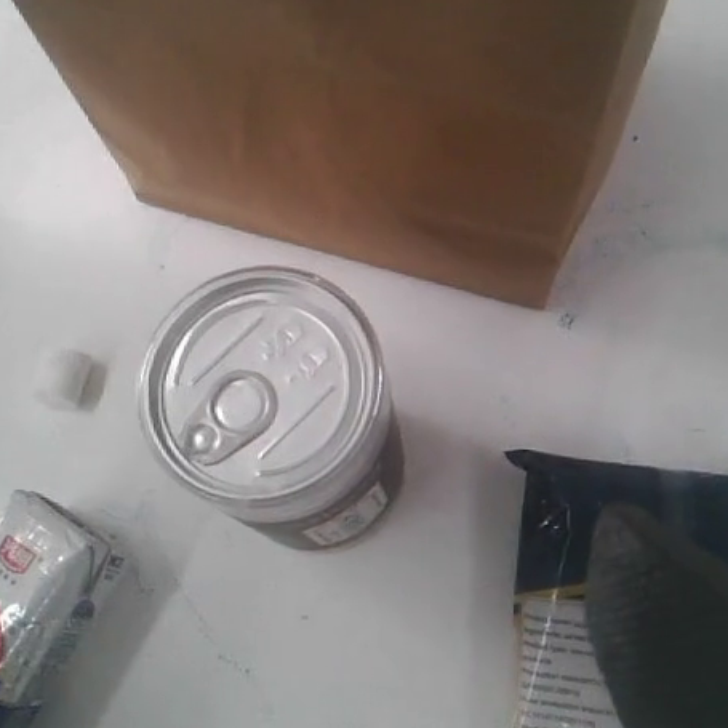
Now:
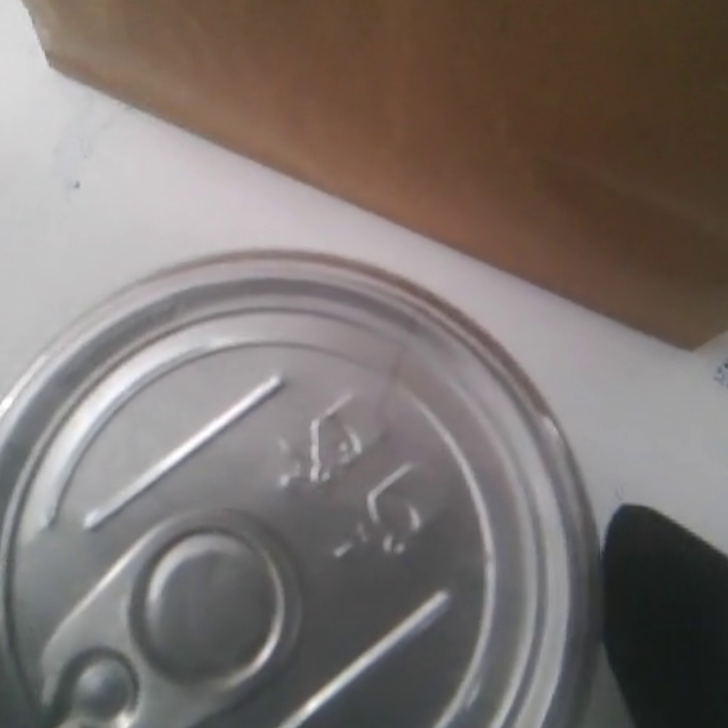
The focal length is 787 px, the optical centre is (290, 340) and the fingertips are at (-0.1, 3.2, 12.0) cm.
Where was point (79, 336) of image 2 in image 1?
[177, 313]
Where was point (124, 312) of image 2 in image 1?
[193, 301]
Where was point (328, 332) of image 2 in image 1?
[276, 297]
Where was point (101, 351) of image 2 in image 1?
[187, 317]
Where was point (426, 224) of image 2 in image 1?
[370, 258]
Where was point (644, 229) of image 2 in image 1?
[468, 239]
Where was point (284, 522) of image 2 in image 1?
[266, 371]
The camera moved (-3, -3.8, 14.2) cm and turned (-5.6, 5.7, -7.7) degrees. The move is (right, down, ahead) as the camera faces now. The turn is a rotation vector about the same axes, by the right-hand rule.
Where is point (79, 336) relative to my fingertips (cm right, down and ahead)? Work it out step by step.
In image 1: (177, 313)
Lens distortion: small
Corrected for the turn = (177, 313) rotated by (5.6, -5.7, 7.7) degrees = (104, 214)
Disparity in y = 214 − 336 = -122 px
Pixels from centre = 214 − 340 = -126 px
Depth = (focal length × move down − pixels from centre × move ahead) ÷ disparity = (787 × (-3.8) − (-126) × 14.2) ÷ (-122) = (-2990.6 − (-1789.2)) ÷ (-122) = -1201.4 ÷ (-122) = 9.8 cm
Right of the camera = (x − centre x) × depth ÷ focal length = (79 − 290) × 9.8 ÷ 787 = -2.6 cm
Down from the camera = (y − centre y) × depth ÷ focal length = (336 − 340) × 9.8 ÷ 787 = 0.0 cm
Offset = (right, down, depth) − fingertips = (-2.6, 0.0, 9.8) − (-0.1, 3.2, 12.0) = (-2.5, -3.2, -2.2) cm
Between the fingers? no
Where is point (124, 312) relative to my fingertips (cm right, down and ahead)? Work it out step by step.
In image 1: (193, 301)
Lens distortion: small
Corrected for the turn = (193, 301) rotated by (5.6, -5.7, 7.7) degrees = (123, 204)
Disparity in y = 204 − 312 = -108 px
Pixels from centre = 204 − 340 = -136 px
Depth = (focal length × move down − pixels from centre × move ahead) ÷ disparity = (787 × (-3.8) − (-136) × 14.2) ÷ (-108) = (-2990.6 − (-1931.2)) ÷ (-108) = -1059.4 ÷ (-108) = 9.8 cm
Right of the camera = (x − centre x) × depth ÷ focal length = (124 − 290) × 9.8 ÷ 787 = -2.1 cm
Down from the camera = (y − centre y) × depth ÷ focal length = (312 − 340) × 9.8 ÷ 787 = -0.3 cm
Offset = (right, down, depth) − fingertips = (-2.1, -0.3, 9.8) − (-0.1, 3.2, 12.0) = (-2.0, -3.5, -2.2) cm
Between the fingers? no
